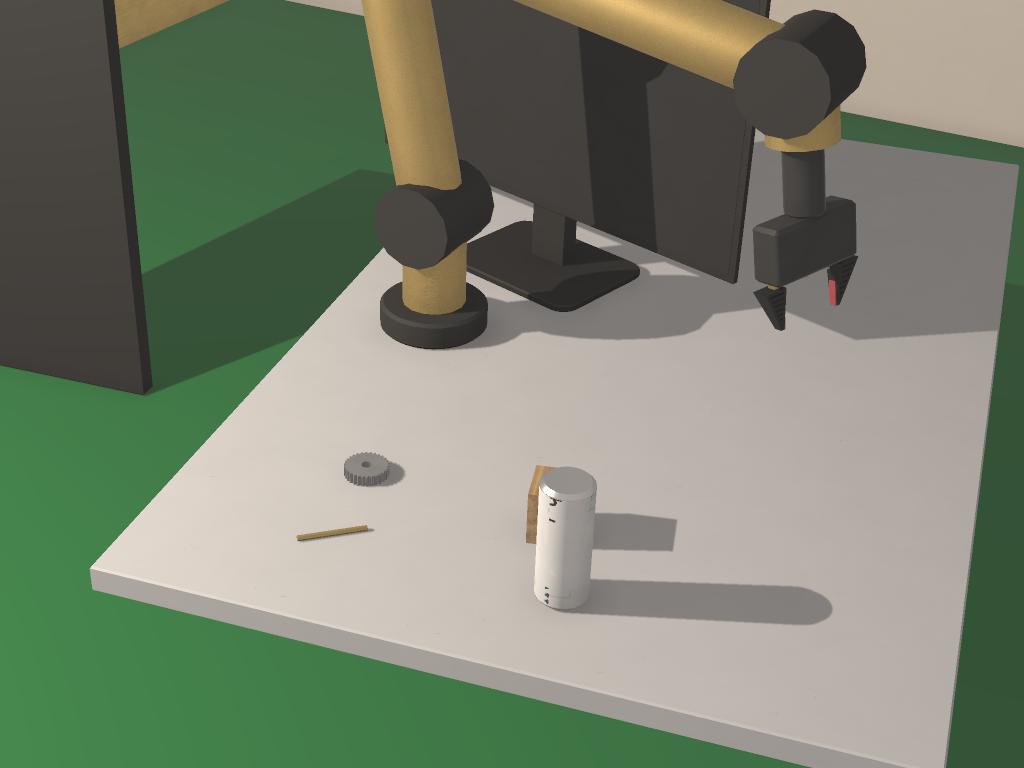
Query: does the gear at (x=366, y=469) sit further than 2.4 m away from the lens
Result: No
Query: From where this photo was taken, how far away is the can at (x=564, y=537), in m?
Result: 1.44 m
Query: For point (x=136, y=574) and the monitor at (x=591, y=150), whose distance to the camera is larger?
Result: The monitor at (x=591, y=150)
Query: Depth reading at point (x=126, y=719), in m?
Result: 2.23 m
Query: distance camera point (x=415, y=327)
(in m)
Result: 1.89 m
Query: What's nearer the camera in this picture, point (x=156, y=139) or point (x=186, y=762)?
Result: Point (x=186, y=762)
Query: Tell me the distance between the camera and point (x=82, y=570). (in m)
Result: 2.52 m
